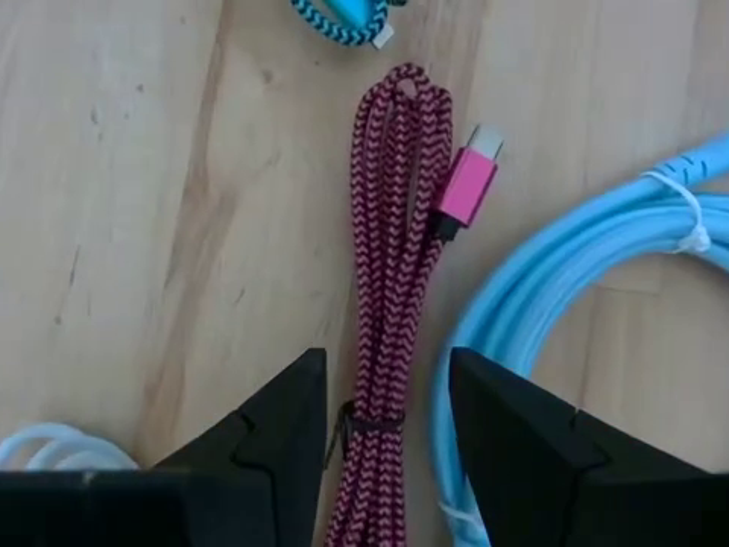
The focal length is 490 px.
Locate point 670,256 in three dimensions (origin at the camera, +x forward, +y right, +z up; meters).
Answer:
(0.153, 0.093, 0.005)

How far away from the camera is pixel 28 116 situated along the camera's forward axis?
0.388 feet

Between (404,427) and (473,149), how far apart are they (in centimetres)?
7.5

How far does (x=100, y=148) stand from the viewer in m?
0.121

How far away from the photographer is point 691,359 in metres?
0.152

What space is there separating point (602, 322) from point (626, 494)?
0.105m

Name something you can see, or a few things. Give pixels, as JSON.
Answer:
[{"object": "red braided USB cable", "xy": [394, 274]}]

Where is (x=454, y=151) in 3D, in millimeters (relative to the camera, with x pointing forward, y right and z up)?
(141, 25, 35)

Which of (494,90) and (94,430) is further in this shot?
(494,90)

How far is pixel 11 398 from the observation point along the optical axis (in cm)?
11.4

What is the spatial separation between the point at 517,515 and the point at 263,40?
0.125 metres

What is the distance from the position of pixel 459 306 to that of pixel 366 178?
0.145 ft

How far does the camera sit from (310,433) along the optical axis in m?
0.078

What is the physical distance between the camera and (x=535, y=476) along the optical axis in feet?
0.229

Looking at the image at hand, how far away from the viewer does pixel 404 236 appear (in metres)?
0.123

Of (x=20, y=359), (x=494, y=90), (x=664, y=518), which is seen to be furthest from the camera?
(x=494, y=90)

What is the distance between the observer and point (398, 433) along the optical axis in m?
0.121

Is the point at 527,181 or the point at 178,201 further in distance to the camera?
the point at 527,181
